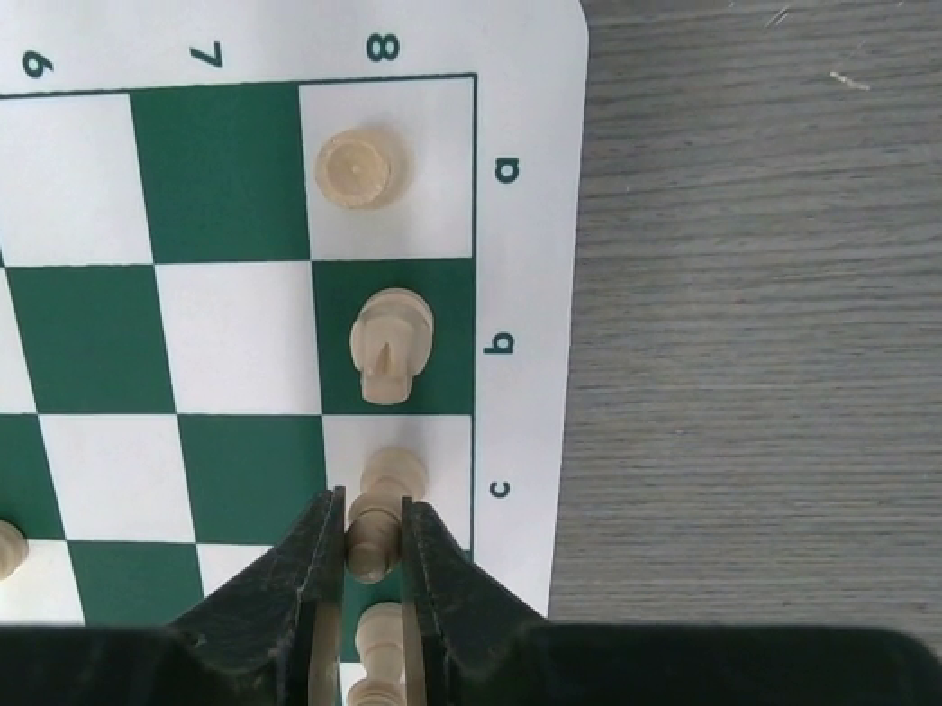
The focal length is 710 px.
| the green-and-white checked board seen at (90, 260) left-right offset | Left by 6.6 centimeters. |
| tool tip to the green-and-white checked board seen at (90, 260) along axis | 5.3 centimeters. |
